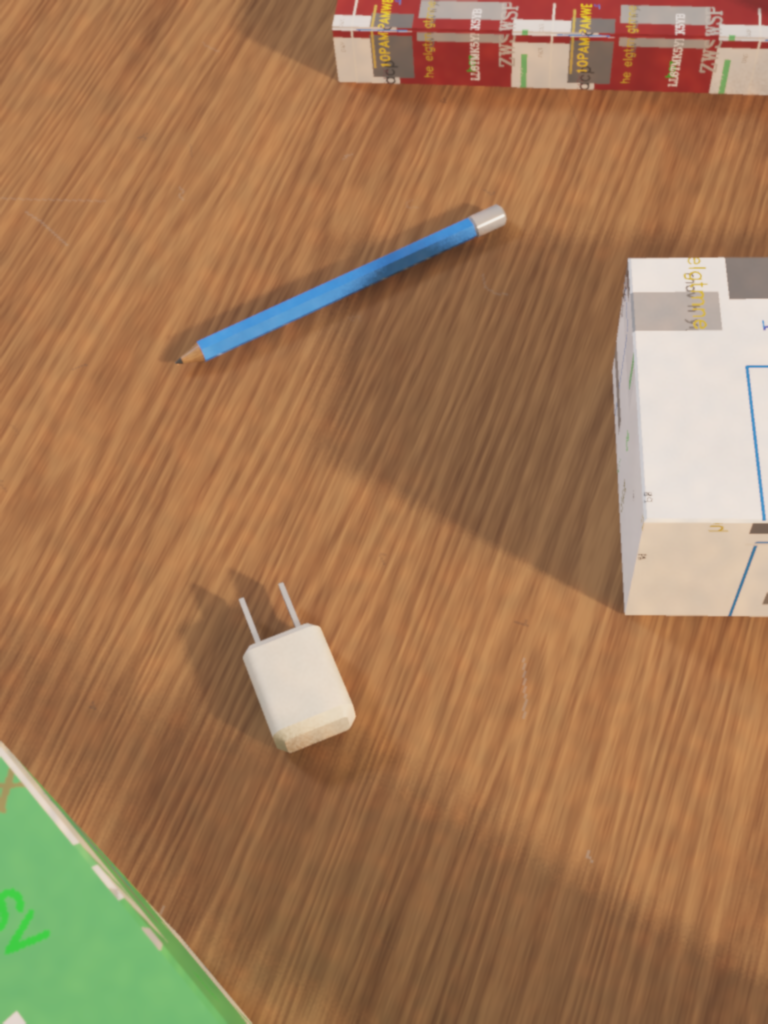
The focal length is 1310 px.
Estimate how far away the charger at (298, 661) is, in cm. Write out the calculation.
True span ≈ 2.4 cm
Endpoints: (251, 680), (329, 650)
Span in the image = √((329 − 251)² + (680 − 650)²) = 84 px
Distance from the camera = focal length × true span / span in the image = 1310 × 2.4 / 84 = 37.4 cm
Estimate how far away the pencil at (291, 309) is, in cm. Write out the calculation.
True span ≈ 12.9 cm
Endpoints: (175, 363), (504, 212)
Span in the image = √((504 − 175)² + (363 − 212)²) = 362 px
Distance from the camera = focal length × true span / span in the image = 1310 × 12.9 / 362 = 46.7 cm
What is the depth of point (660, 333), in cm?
37.5
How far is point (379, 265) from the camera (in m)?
0.460
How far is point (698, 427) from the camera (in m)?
0.358
